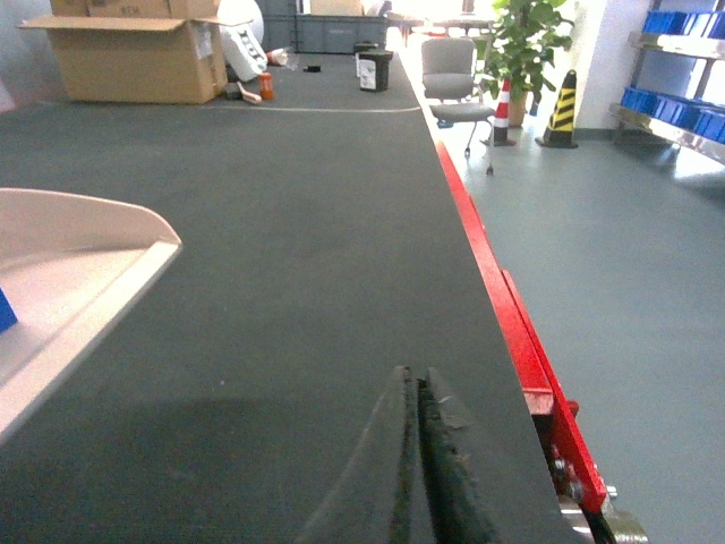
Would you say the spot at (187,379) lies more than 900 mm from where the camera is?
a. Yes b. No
b
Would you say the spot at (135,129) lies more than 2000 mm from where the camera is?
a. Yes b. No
b
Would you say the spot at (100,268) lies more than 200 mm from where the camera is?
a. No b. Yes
b
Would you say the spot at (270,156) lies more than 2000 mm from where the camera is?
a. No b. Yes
a
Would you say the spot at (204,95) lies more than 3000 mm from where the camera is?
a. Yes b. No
b
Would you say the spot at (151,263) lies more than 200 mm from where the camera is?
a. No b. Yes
b
